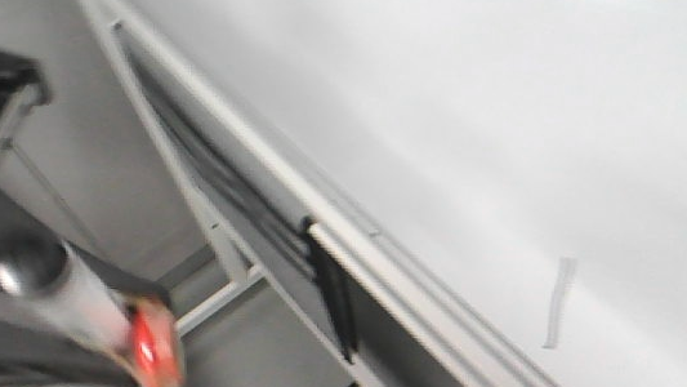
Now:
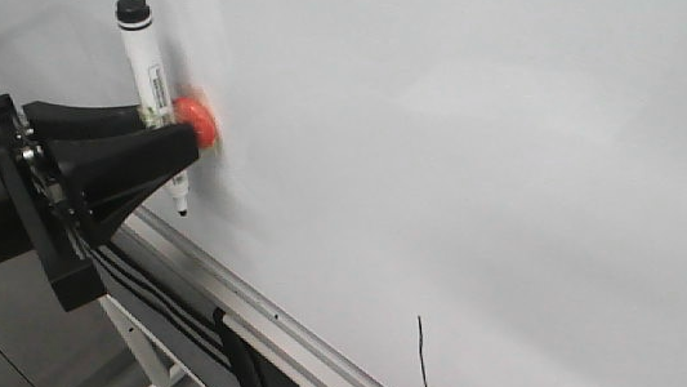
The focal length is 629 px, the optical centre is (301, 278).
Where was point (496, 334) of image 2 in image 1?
[677, 292]
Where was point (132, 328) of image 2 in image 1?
[215, 224]
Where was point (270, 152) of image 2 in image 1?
[397, 29]
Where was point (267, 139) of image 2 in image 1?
[396, 11]
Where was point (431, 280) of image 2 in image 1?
[595, 212]
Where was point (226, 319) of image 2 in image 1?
[314, 228]
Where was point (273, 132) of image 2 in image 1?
[407, 0]
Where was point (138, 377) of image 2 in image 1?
[219, 273]
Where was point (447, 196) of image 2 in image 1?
[656, 99]
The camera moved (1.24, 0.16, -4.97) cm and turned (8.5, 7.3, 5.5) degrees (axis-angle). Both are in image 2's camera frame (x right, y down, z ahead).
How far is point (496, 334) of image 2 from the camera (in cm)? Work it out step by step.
In image 1: (677, 292)
Lens distortion: small
Corrected for the turn = (677, 292) rotated by (-8.5, -7.3, -5.5) degrees = (582, 352)
Parallax in x = 582 - 496 = 86 px
Pixels from centre = 582 - 301 = 281 px
Depth = (focal length * move right - pixels from centre * move ahead) / parallax = (629 * 1.24 - 281 * (-4.97)) / 86 = (779.96 - (-1396.57)) / 86 = 2176.53 / 86 = 25.3 cm
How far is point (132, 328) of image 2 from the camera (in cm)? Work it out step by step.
In image 1: (215, 224)
Lens distortion: small
Corrected for the turn = (215, 224) rotated by (-8.5, -7.3, -5.5) degrees = (131, 330)
Parallax in y = 330 - 328 = 2 px, too small to triangulate
Depth by eye: about 120.0 cm
